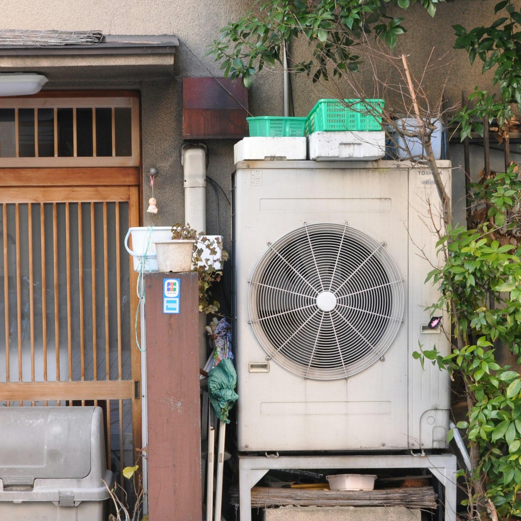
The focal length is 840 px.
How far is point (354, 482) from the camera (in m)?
5.730
